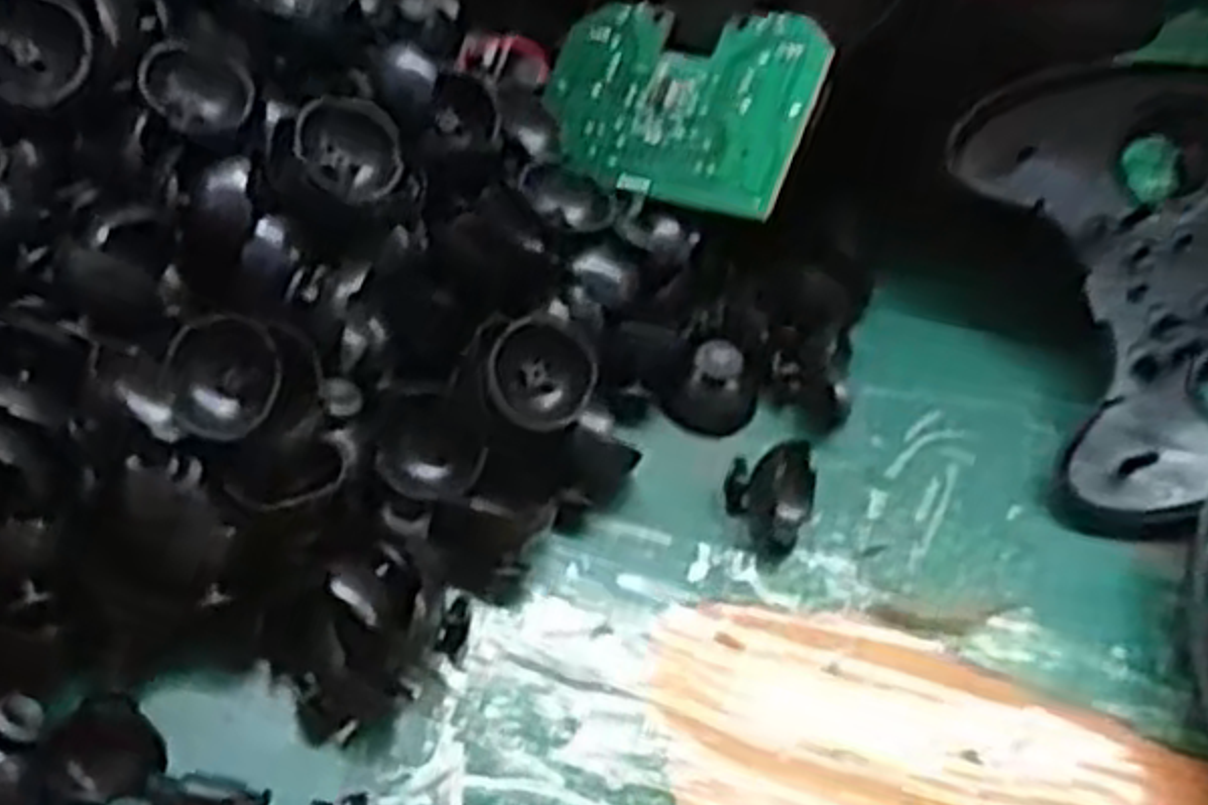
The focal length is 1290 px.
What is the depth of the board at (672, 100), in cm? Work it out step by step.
Opposite edges: (544, 96), (821, 96)
Actual size ≈ 7.8 cm
Apparent size = 821 − 544 = 277 px
Distance from the camera = focal length × actual size / apparent size = 1290 × 7.8 / 277 = 36.3 cm
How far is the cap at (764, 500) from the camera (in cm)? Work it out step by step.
Opposite edges: (776, 444), (776, 562)
Actual size ≈ 3.1 cm
Apparent size = 562 − 444 = 118 px
Distance from the camera = focal length × actual size / apparent size = 1290 × 3.1 / 118 = 33.9 cm
